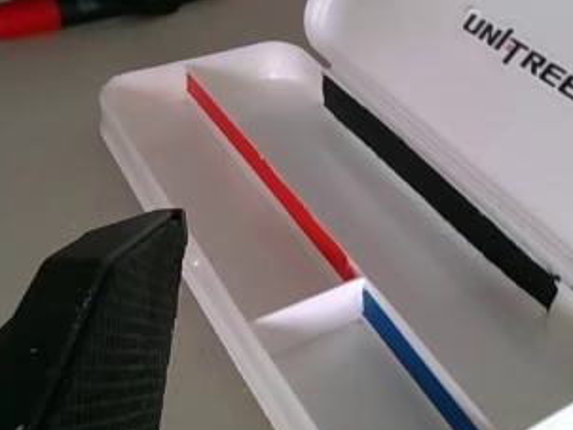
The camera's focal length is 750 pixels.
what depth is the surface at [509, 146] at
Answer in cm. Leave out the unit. 23.8
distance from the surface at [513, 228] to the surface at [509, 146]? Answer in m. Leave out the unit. 0.026
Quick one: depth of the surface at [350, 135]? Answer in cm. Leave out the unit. 30.2
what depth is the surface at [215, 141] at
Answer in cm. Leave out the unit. 29.9
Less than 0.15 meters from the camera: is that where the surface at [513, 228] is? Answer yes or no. no
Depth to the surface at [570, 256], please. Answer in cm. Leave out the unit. 21.9
